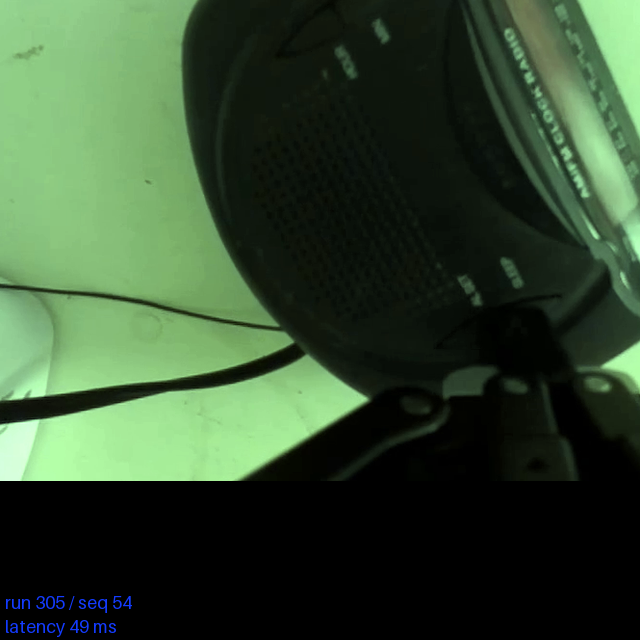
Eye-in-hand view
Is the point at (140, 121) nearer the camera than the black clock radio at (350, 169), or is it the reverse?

black clock radio at (350, 169)

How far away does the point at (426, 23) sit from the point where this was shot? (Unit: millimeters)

152

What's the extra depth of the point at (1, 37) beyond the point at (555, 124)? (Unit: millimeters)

62

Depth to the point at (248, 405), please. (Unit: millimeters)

237

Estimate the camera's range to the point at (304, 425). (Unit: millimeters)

235

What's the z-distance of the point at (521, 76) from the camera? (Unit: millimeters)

156

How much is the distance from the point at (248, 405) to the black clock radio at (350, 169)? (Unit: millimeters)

108

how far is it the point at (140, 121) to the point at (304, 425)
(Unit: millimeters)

110

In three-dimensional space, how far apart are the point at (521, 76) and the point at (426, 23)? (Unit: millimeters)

24

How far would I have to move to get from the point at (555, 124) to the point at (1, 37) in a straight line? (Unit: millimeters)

163

